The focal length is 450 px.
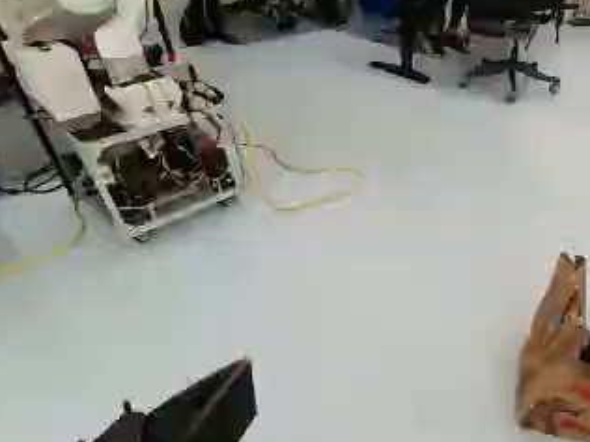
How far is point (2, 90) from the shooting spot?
88.45 inches

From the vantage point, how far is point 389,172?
2.045 m

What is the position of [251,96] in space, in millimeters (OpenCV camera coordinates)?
(-238, -766, 3077)

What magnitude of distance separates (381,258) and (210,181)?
72.7 cm

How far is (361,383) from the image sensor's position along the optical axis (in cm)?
112.4

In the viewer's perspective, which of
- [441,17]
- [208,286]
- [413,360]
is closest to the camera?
[413,360]

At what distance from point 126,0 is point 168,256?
2.513ft

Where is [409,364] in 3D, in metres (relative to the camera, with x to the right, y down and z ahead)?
(0.298, 0.386, 1.142)

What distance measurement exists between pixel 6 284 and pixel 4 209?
542 millimetres

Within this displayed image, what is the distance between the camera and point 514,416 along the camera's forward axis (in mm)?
946

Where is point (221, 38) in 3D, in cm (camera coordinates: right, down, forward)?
(-55.6, -151.6, 427.8)

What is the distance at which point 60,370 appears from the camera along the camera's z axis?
134.6 centimetres

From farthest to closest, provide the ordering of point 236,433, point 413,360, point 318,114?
1. point 318,114
2. point 413,360
3. point 236,433

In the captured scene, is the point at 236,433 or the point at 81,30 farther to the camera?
the point at 81,30

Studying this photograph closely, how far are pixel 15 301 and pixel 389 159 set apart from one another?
4.862 feet

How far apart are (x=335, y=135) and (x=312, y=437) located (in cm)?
172.8

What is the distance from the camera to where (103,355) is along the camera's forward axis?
137.1 centimetres

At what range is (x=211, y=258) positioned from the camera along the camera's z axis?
167.5 centimetres

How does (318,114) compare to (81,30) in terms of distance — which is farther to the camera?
(318,114)

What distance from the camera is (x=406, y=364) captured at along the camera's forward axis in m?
1.144

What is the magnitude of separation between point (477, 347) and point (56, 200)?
1801 mm

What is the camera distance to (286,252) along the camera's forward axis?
164.3cm

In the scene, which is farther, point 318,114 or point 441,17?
point 441,17
